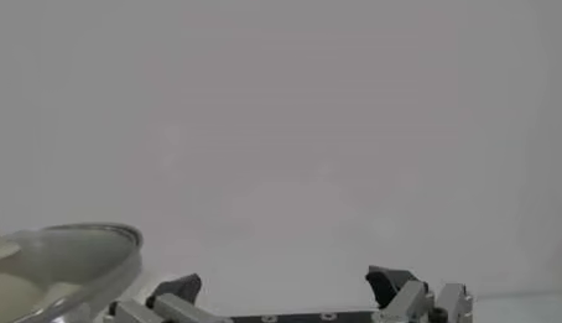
viewer distance to the surface at (x=76, y=93) (inches)	23.8
viewer distance to the surface at (x=99, y=50) (inches)	23.4
viewer distance to the surface at (x=536, y=139) (inches)	22.9
viewer distance to the surface at (x=274, y=303) (inches)	25.4
viewer distance to the surface at (x=168, y=22) (inches)	23.0
viewer distance to the surface at (x=321, y=297) (inches)	25.1
